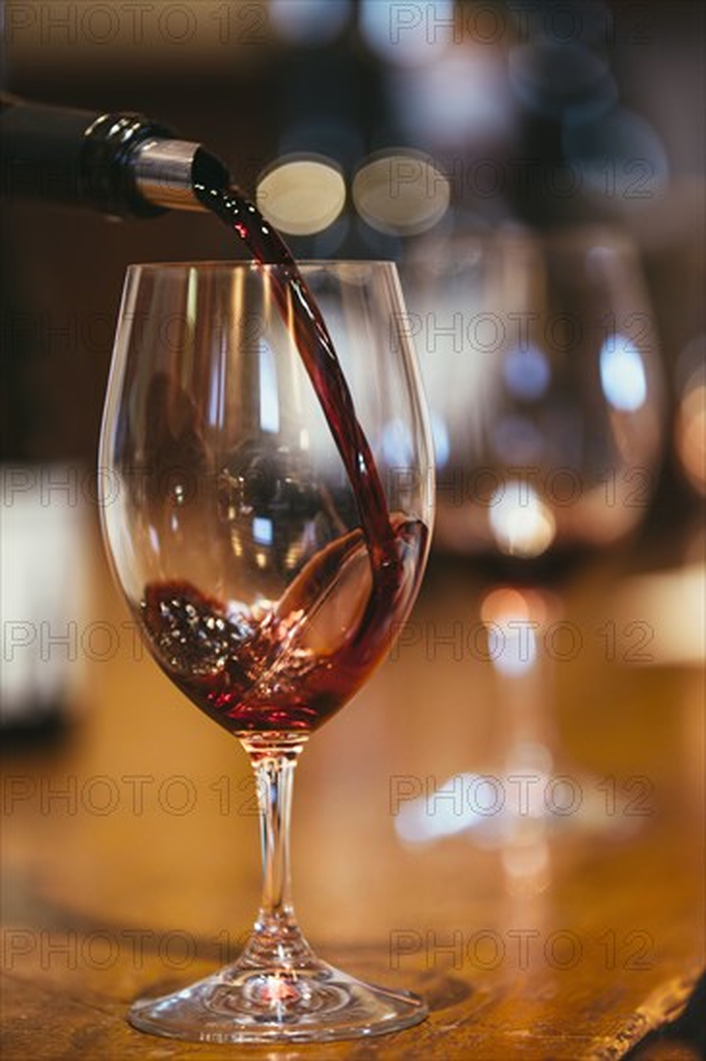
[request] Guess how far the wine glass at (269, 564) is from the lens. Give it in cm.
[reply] 85.2 cm
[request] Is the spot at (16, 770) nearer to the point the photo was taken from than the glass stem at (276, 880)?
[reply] no
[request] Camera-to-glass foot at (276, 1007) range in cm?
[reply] 85.5 cm
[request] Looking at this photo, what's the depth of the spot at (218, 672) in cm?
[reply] 86.3 cm
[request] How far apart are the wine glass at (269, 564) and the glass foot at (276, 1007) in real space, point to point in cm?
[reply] 11.8 cm
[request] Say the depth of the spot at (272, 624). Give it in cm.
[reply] 85.6 cm
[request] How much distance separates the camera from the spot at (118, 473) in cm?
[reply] 86.5 cm
